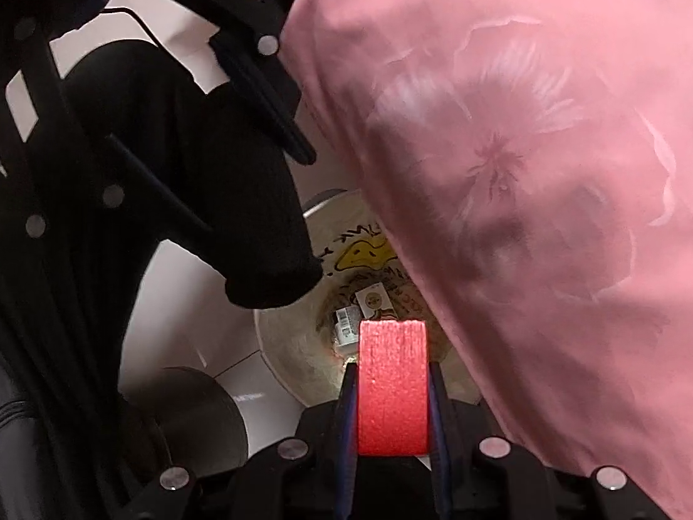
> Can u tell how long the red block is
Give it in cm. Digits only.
3.8
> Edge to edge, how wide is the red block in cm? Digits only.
1.9
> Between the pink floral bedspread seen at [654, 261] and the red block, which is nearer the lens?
red block
